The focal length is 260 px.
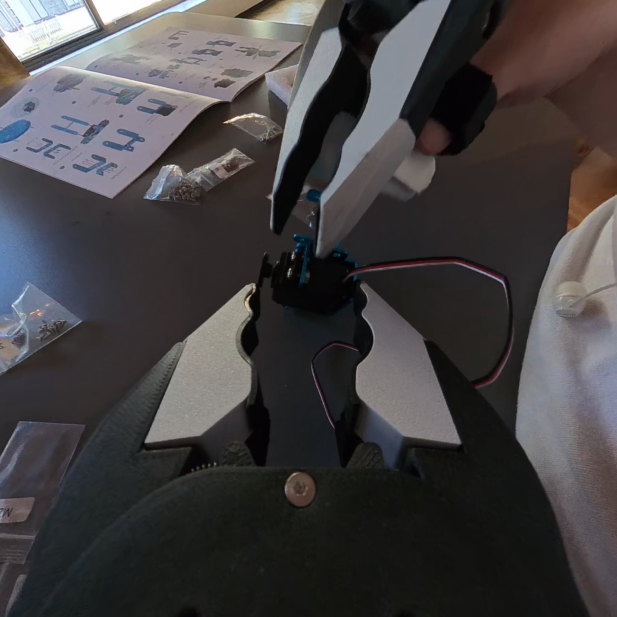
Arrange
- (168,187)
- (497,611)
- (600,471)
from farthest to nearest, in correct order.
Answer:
1. (168,187)
2. (600,471)
3. (497,611)

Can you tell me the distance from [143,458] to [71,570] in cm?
1.9

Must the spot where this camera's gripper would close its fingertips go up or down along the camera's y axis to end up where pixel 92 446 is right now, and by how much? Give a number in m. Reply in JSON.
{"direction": "down", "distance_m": 0.047}

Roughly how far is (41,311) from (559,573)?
0.272 metres

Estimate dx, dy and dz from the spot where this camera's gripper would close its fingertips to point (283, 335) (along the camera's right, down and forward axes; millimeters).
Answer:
(-17, 33, 25)

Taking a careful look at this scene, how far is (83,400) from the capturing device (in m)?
0.162

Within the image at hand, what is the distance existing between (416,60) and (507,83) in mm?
66

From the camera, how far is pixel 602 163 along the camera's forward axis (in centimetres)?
178.7

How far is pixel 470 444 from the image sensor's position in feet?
0.200

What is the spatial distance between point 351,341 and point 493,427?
0.111 m

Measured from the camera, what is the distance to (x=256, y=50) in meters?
0.422

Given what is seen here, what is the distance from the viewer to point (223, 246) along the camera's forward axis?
0.220m

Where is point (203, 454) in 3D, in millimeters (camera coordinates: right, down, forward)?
(-26, 36, 64)

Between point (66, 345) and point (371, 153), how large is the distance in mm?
228

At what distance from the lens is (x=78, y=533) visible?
0.048m

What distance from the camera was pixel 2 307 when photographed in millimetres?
199

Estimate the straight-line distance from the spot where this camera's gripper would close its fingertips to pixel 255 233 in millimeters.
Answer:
100

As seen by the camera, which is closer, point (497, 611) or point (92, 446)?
point (497, 611)

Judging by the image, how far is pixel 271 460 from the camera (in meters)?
0.142

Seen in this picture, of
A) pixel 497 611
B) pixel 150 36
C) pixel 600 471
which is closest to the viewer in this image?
pixel 497 611

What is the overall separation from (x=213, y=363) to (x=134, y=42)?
2.264 feet

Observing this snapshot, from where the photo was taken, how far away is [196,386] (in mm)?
76

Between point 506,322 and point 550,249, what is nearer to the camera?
point 506,322

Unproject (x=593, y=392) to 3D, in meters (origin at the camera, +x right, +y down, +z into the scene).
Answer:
(0.125, 0.037, 0.114)

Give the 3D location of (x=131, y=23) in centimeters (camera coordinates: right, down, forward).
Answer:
(-194.4, -312.9, 284.0)

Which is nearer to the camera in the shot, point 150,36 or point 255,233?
point 255,233

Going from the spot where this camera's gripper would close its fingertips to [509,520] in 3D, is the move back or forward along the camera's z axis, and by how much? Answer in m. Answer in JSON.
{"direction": "back", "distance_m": 0.104}
